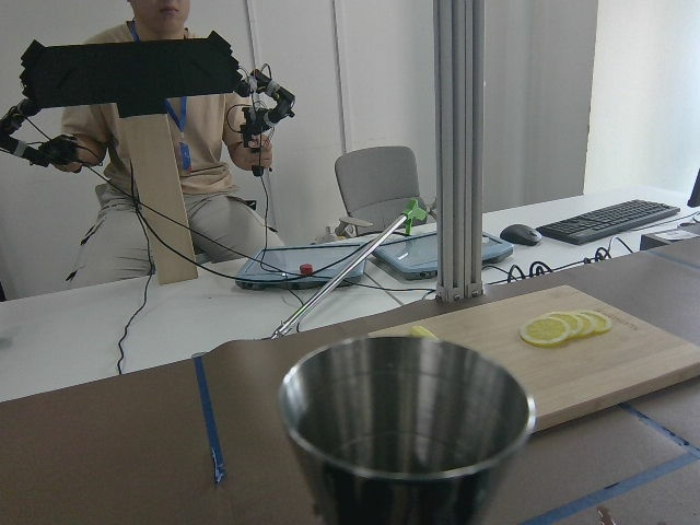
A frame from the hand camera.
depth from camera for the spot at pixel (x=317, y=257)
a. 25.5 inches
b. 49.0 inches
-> b
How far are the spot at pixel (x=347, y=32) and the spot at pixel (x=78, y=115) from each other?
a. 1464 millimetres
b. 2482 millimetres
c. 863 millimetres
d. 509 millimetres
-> a
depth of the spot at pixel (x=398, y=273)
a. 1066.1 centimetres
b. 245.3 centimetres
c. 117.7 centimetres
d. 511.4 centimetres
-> c
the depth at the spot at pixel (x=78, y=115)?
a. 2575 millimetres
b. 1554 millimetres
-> b
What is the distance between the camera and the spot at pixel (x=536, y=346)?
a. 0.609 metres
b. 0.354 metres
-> a
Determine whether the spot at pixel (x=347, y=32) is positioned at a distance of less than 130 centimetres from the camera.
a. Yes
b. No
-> b
